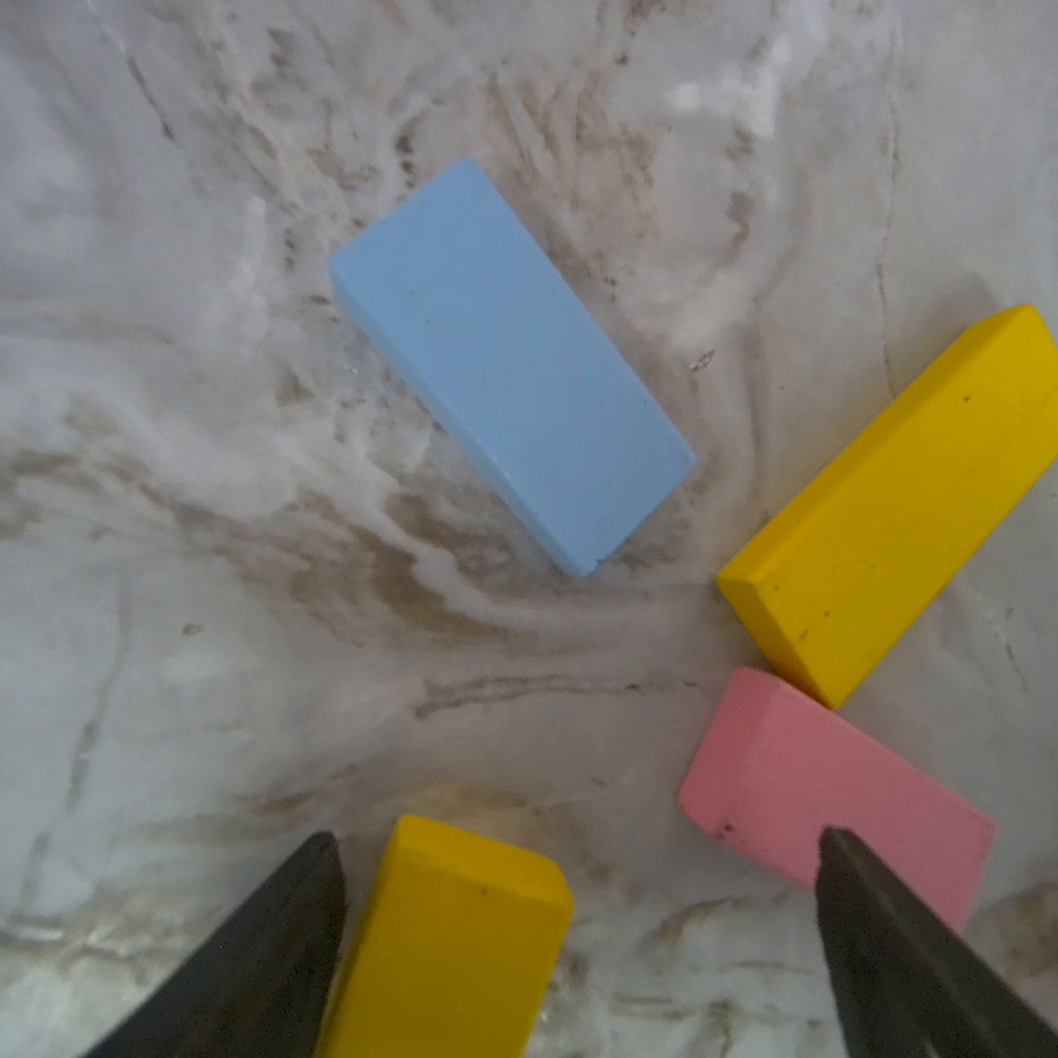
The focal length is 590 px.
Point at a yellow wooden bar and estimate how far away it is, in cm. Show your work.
Pixel: (440, 986)
Opposite edges: (358, 931), (542, 995)
Size in pixels = √((542 - 358)² + (995 - 931)²) = 195 px
Real size ≈ 3.0 cm
Depth = focal length × real size / size in pixels = 590 × 3.0 / 195 = 9.1 cm
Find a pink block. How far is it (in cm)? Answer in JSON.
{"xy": [786, 777], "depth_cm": 10.5}
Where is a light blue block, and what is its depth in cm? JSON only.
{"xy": [451, 288], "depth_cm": 9.2}
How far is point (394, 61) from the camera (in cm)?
10.5
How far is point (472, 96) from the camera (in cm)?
10.9
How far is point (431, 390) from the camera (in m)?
0.091
